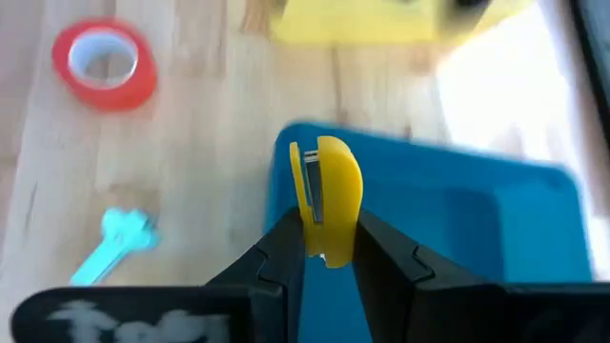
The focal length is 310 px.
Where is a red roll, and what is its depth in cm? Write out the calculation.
Pixel: (96, 37)
Edge pixels: (70, 88), (144, 39)
Size in the image = √((144 - 70)² + (88 - 39)²) = 89 px
True size ≈ 6.0 cm
Distance = focal length × true size / size in the image = 310 × 6.0 / 89 = 20.9 cm
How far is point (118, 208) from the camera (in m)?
0.218
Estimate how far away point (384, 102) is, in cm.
30.3
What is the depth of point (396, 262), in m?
0.070
